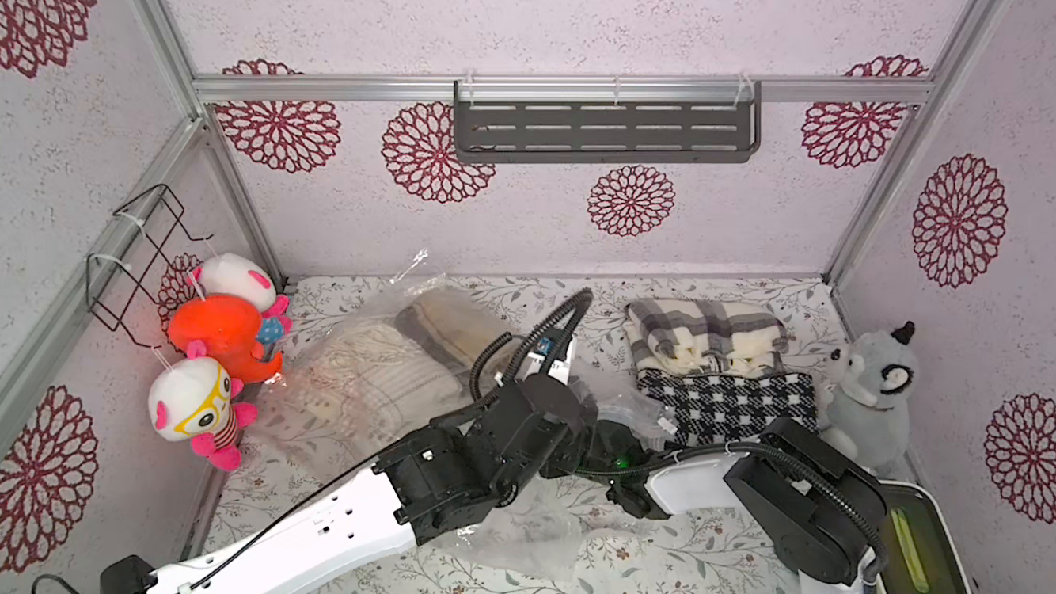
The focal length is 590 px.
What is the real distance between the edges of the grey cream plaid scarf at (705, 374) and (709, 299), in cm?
15.7
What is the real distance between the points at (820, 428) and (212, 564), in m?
0.87
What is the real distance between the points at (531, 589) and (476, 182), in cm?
70.7
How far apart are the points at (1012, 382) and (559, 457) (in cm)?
69.3
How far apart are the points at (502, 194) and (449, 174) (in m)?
0.11
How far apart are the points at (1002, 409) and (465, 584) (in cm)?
81.5
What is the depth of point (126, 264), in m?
0.76
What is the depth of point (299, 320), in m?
1.17
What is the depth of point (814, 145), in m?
1.05
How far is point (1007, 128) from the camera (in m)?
0.84
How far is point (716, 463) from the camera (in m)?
0.61
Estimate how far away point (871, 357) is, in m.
0.86
